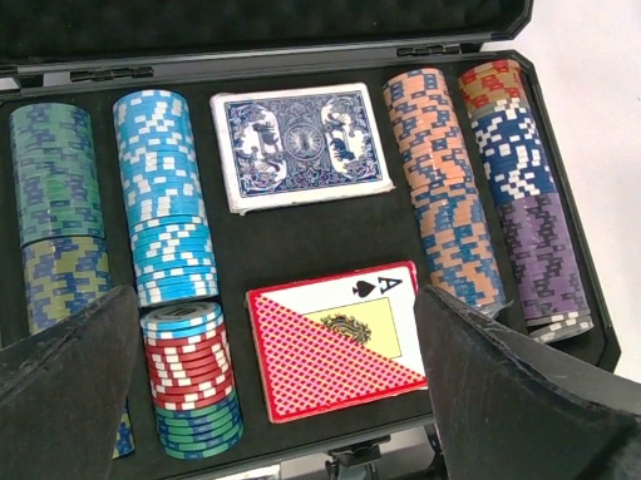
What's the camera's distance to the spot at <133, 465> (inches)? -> Approximately 9.6in
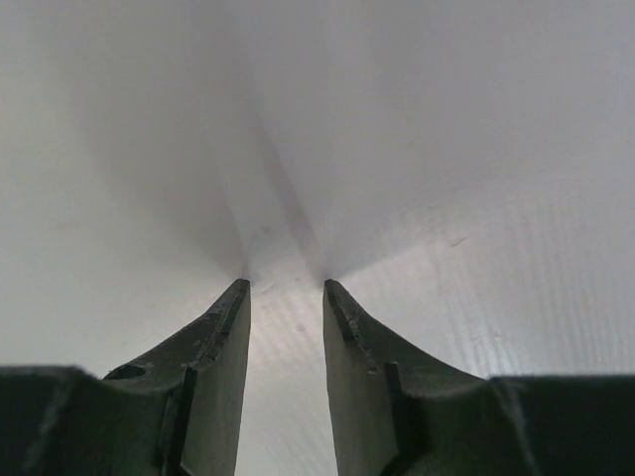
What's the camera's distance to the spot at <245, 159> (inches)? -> Approximately 5.4in
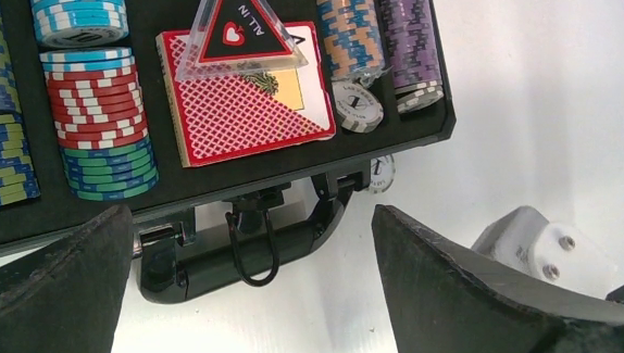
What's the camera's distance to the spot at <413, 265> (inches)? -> Approximately 4.6in
